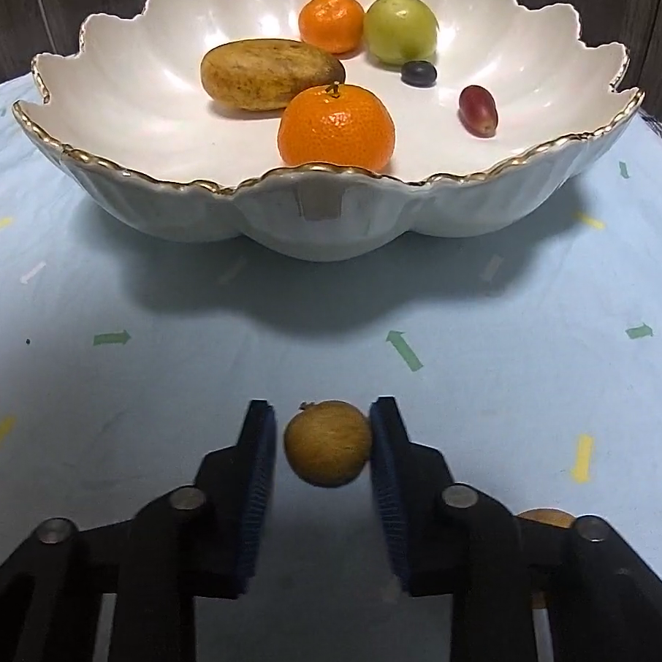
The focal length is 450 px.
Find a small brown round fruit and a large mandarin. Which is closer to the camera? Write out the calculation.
Small brown round fruit: at (329, 443), depth ≈ 10.7 cm
Large mandarin: at (336, 129), depth ≈ 16.3 cm
Compare the depths: 10.7 < 16.3
Answer: small brown round fruit
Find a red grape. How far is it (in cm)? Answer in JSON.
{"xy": [478, 109], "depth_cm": 20.2}
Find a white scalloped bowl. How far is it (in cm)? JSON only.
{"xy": [314, 223], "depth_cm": 10.8}
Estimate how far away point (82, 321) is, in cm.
15.6
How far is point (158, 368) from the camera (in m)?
0.14
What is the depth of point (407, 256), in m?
0.17
